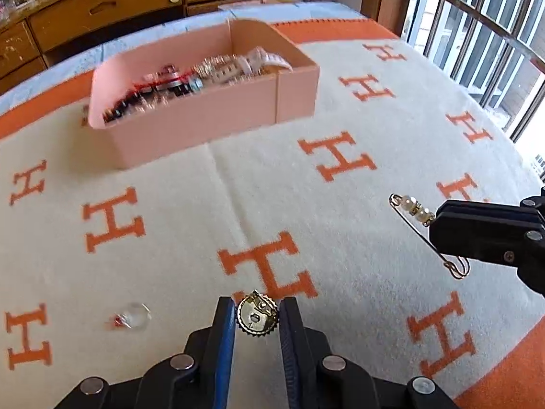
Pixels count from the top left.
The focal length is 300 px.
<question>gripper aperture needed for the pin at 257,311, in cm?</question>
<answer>1.8 cm.</answer>
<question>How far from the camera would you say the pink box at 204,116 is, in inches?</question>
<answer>7.9 in.</answer>
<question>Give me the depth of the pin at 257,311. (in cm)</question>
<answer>12.3 cm.</answer>
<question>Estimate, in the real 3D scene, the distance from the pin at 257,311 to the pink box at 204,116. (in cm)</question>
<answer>14.7 cm.</answer>
